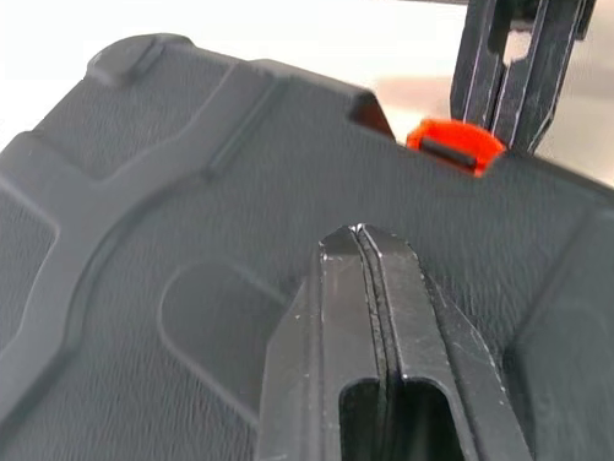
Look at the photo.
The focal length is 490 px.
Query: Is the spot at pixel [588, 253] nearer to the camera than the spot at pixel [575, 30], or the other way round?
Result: The spot at pixel [588, 253]
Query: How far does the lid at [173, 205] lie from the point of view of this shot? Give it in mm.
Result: About 138 millimetres
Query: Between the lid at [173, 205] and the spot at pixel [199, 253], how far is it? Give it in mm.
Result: About 19 millimetres
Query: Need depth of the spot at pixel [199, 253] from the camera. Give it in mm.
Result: About 128 millimetres
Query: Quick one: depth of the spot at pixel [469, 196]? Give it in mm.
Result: About 111 millimetres
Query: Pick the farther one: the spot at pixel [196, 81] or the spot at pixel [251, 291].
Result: The spot at pixel [196, 81]
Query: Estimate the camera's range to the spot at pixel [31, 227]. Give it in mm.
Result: About 154 millimetres
